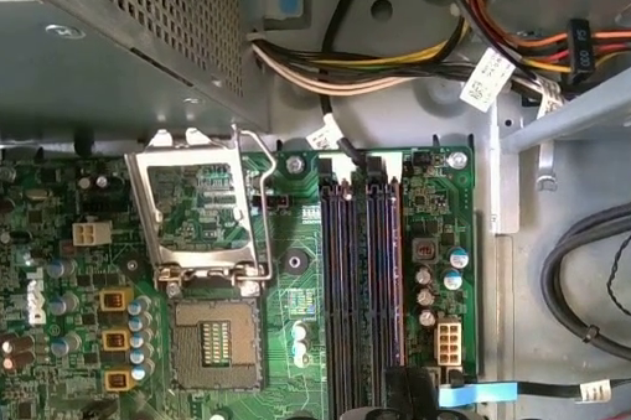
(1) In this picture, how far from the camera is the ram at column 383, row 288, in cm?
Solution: 21.6 centimetres.
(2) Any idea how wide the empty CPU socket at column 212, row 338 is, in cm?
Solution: 4.1 centimetres.
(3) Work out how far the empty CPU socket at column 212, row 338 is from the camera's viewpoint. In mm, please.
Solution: 224 millimetres.
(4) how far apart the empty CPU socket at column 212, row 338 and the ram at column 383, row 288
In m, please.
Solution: 0.082 metres.
